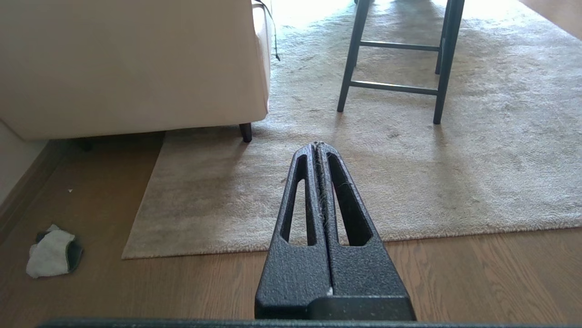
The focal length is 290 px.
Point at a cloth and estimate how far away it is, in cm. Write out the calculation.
Pixel: (50, 253)
Opposite edges: (32, 245), (76, 268)
Size in pixels = √((76 - 32)² + (268 - 245)²) = 50 px
Actual size ≈ 14.4 cm
Depth = focal length · actual size / size in pixels = 290 · 14.4 / 50 = 83.5 cm
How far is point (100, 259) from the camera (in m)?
0.843
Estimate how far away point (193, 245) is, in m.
0.839
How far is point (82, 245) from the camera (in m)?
0.878
